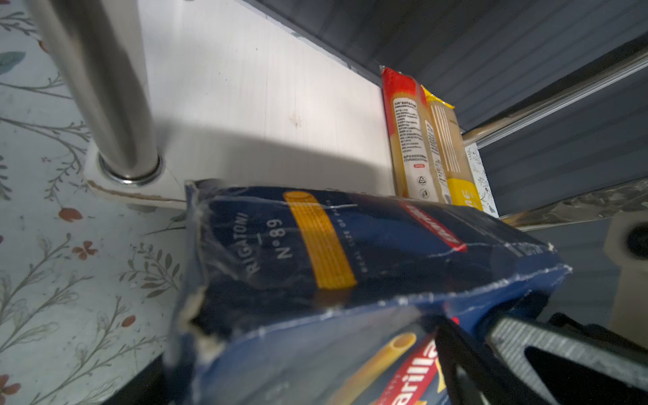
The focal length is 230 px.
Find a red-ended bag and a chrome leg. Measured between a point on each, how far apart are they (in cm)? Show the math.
Red-ended bag: pixel (407, 133), depth ≈ 28.3 cm
Chrome leg: pixel (105, 88), depth ≈ 7.6 cm
Gap in the image plane ≈ 18.2 cm
Depth gap = 28.3 - 7.6 = 20.7 cm
Total distance = sqrt(gap in the image plane^2 + depth gap^2) = sqrt(18.2^2 + 20.7^2) = 27.6 cm
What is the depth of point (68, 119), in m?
0.177
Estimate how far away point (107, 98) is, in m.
0.079
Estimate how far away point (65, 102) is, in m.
0.179
